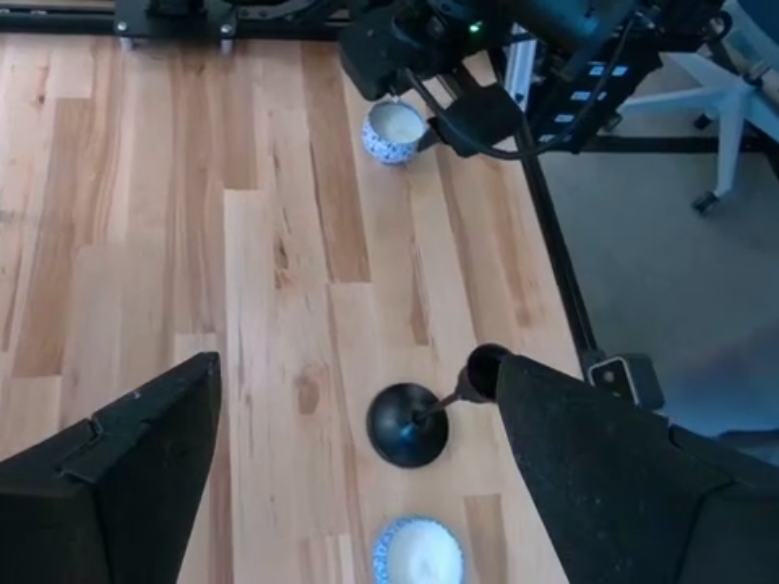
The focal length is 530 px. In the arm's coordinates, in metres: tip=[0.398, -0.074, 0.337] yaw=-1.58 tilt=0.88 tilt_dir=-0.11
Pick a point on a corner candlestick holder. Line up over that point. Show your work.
Corner candlestick holder: pixel (406, 419)
Where the gripper would land: (277, 543)
Gap right in the picture ≈ 0.098 m
Gap up in the picture ≈ 0.088 m
Picture right, in the arm's axes = (cos(yaw), sin(yaw)) = (cos(-1.58), sin(-1.58)) = (-0.009, -1.000)
Picture up, in the arm's axes = (-sin(yaw), cos(yaw)) = (1.000, -0.009)
Move = gap right × picture right + gap up × picture up = 0.098 × (-0.009, -1.000) + 0.088 × (1.000, -0.009) = (0.087, -0.099) m
Goal = tip + move = (0.398, -0.074) + (0.087, -0.099) = (0.485, -0.173) m
Distance to move = √(0.087² + (-0.099)²) = 0.132 m
Lined up already (within 0.02 m)? 0.132 ≥ 0.02, so no
